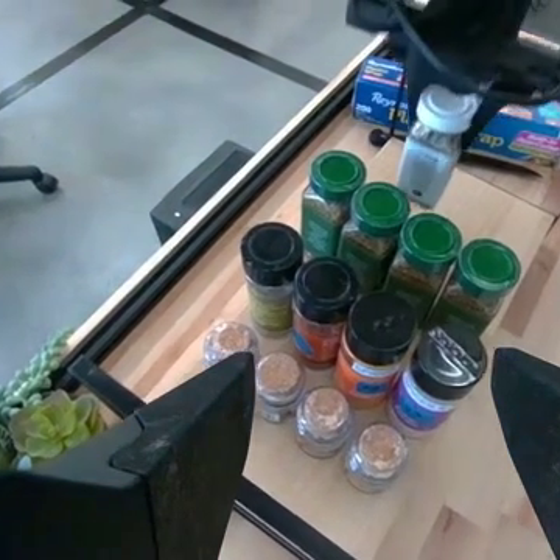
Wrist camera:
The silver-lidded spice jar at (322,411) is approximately 37 mm in width.
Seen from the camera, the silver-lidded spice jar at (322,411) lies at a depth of 341 mm.
